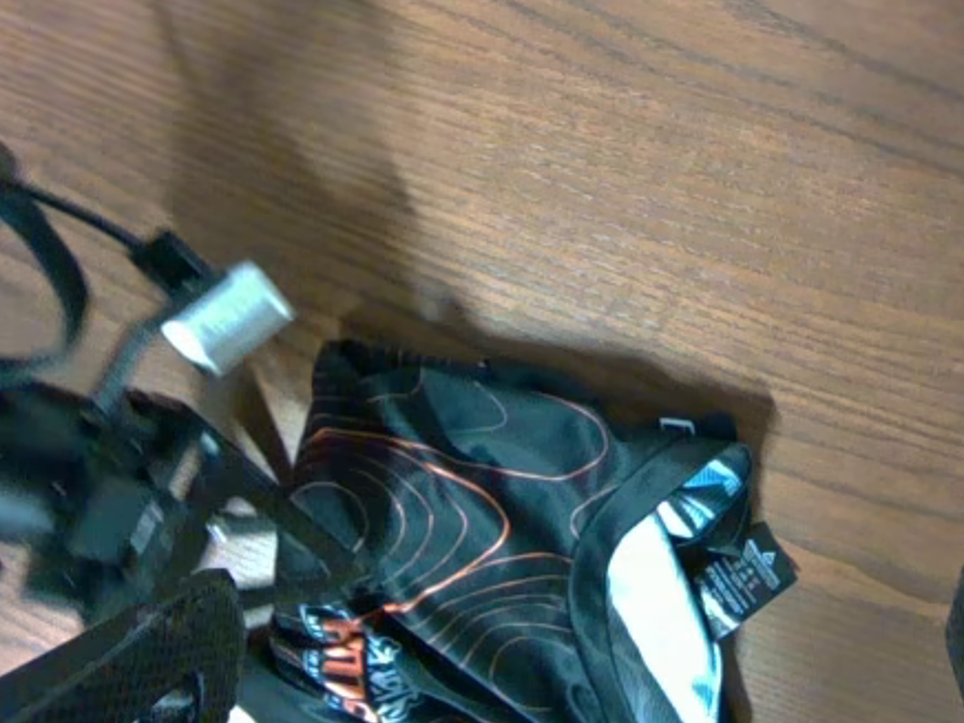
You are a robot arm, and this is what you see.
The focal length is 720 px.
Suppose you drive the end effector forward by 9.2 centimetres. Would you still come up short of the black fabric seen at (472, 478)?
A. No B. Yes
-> B
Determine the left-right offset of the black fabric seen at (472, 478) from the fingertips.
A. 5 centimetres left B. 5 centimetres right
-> A
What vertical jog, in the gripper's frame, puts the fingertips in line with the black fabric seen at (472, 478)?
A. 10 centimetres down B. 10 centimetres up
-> A
